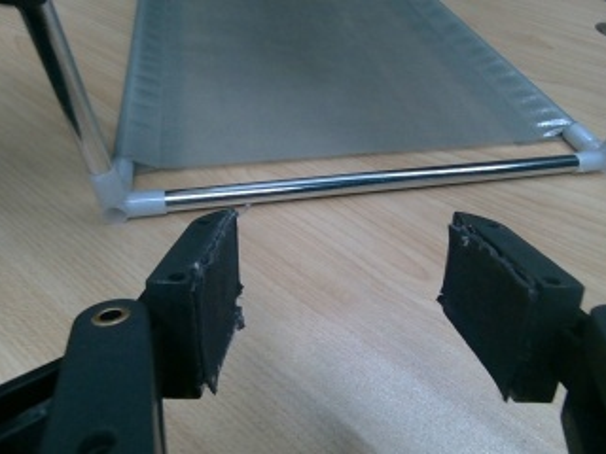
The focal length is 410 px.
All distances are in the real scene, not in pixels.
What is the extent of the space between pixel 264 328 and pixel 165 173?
101 millimetres

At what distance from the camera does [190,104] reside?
0.823ft

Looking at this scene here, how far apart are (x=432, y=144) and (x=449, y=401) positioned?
14.9 cm

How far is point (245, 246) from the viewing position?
180mm

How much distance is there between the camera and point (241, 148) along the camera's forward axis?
22.6cm

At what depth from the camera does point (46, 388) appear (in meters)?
0.06

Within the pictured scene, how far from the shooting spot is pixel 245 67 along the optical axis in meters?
0.29

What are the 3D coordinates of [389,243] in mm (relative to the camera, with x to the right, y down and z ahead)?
(39, 7, 186)

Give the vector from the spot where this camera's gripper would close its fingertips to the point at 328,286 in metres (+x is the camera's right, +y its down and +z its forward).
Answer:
(0.000, 0.018, 0.057)

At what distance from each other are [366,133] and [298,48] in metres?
0.12

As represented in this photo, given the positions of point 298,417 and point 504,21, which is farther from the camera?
point 504,21

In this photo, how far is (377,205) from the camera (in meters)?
0.20

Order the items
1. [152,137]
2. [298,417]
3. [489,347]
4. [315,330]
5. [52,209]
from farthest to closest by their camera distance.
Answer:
[152,137], [52,209], [315,330], [298,417], [489,347]

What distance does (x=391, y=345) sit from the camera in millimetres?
153

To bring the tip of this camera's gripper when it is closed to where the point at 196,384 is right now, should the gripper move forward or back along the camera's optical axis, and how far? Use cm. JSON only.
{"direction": "back", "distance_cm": 3.9}

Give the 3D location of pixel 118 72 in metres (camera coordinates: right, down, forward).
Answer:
(-0.123, -0.103, 0.274)

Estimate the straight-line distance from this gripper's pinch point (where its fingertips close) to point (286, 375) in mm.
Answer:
57

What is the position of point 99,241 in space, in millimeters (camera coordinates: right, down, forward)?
(-88, 6, 178)

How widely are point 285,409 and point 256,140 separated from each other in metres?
0.15

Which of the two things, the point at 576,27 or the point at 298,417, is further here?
the point at 576,27

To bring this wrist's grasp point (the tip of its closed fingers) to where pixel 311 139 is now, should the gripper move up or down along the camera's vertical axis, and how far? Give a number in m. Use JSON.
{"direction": "up", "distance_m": 0.057}

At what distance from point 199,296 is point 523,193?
0.20 m

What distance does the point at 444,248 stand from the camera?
0.19 m

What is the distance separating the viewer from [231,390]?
0.454 ft

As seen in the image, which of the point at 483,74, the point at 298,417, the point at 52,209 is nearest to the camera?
the point at 298,417

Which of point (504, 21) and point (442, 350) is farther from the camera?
point (504, 21)

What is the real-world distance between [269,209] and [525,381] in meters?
0.14
